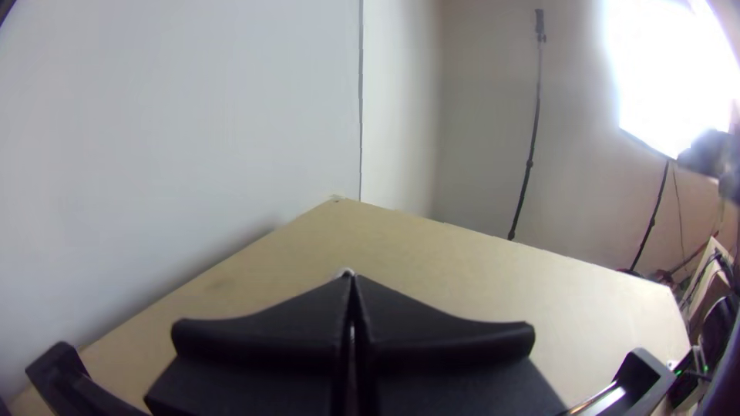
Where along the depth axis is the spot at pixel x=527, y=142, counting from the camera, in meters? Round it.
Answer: About 1.07m.
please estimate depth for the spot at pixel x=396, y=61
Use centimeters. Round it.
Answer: About 85cm.
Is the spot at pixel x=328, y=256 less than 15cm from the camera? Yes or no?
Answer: no
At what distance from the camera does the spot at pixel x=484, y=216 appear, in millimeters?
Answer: Roughly 1385mm.
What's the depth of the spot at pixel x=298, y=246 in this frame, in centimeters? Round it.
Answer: 38cm or so.
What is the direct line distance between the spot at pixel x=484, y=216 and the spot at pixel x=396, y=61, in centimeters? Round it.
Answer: Roughly 98cm in a straight line.
